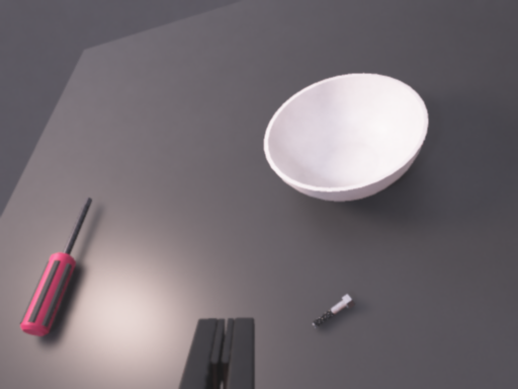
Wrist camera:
Does reaching the screwdriver seen at (53, 285) mean moving the hand left or right? Use a full sentence.
=> From the hand's current position, the screwdriver seen at (53, 285) is to the left.
Does reaching the bowl seen at (347, 136) mean moving the hand left or right? Use a full sentence.
=> From the hand's current position, the bowl seen at (347, 136) is to the right.
Does reaching the bolt seen at (335, 310) mean moving the hand left or right? Use a full sentence.
=> From the hand's current position, the bolt seen at (335, 310) is to the right.
Does reaching point (318, 170) mean moving the hand left or right? Use a full sentence.
=> From the hand's current position, point (318, 170) is to the right.
Does reaching point (203, 137) mean moving the hand left or right? Use a full sentence.
=> From the hand's current position, point (203, 137) is to the left.
